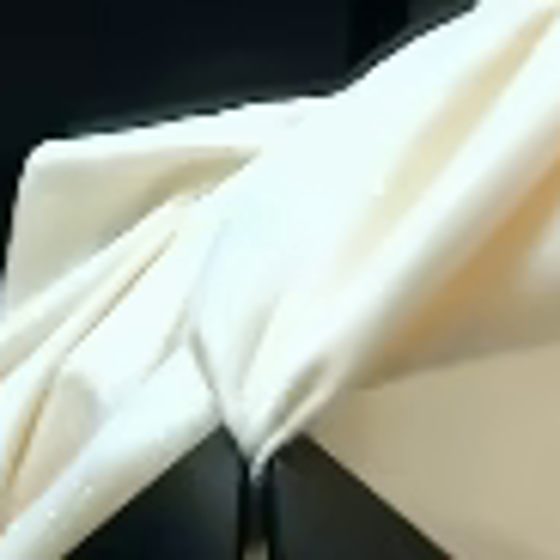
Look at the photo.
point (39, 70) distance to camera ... 318 mm.
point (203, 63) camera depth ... 308 mm.
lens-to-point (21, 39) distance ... 317 mm.
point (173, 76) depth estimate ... 311 mm.
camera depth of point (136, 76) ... 313 mm.
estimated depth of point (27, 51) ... 318 mm.
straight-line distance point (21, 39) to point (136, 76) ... 28 mm.
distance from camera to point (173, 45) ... 309 mm.
